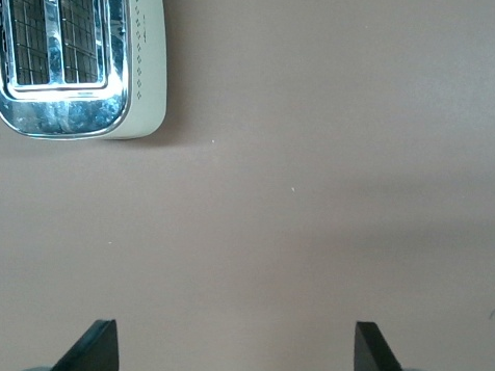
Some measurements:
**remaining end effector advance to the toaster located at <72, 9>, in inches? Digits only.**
11.6

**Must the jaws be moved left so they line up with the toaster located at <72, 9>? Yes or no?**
yes

